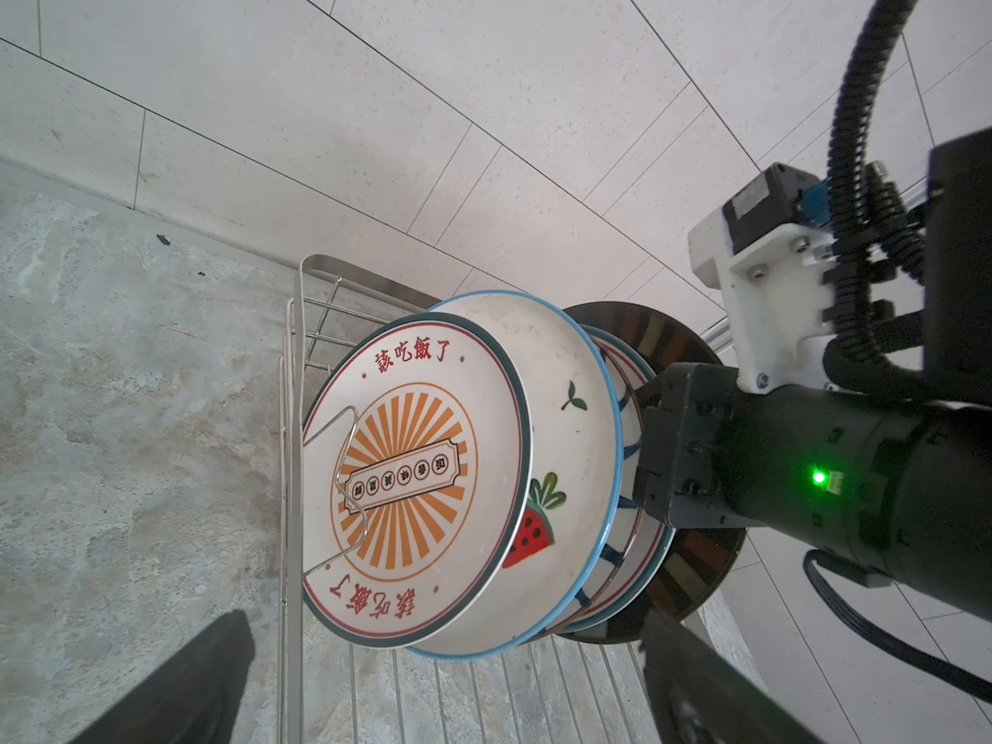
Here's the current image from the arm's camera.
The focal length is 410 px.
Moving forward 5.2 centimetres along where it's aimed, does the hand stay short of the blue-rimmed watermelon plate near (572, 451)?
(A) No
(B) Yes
B
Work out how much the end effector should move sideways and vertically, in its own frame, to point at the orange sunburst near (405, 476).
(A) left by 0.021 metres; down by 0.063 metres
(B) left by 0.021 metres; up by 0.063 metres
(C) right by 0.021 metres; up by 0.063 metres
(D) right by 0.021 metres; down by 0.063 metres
A
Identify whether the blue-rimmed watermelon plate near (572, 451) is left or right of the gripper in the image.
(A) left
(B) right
B
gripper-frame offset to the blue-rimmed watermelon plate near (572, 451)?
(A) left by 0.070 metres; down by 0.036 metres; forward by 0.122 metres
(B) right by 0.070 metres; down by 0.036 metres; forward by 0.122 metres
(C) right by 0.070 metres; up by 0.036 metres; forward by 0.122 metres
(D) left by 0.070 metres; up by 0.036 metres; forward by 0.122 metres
B
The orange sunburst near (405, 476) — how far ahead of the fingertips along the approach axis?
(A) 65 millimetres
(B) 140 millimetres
B
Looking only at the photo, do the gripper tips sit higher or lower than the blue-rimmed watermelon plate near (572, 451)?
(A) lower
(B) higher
A
